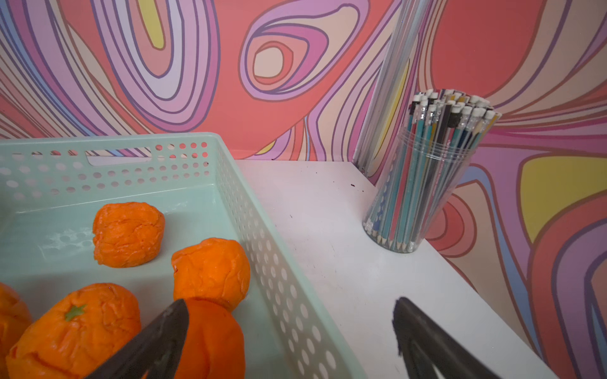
From the camera, how far is the mint green basket?
Answer:
33.3 cm.
From the camera's point of view, which is nearer: the pencil jar or the orange at (211, 267)?
Answer:
The orange.
What's the biggest dimension of the pencil jar?
Answer:
14.6 cm.
Give the 3D distance separating the pencil jar at (424, 169) and the orange at (211, 267).
Answer:
23.9 cm.
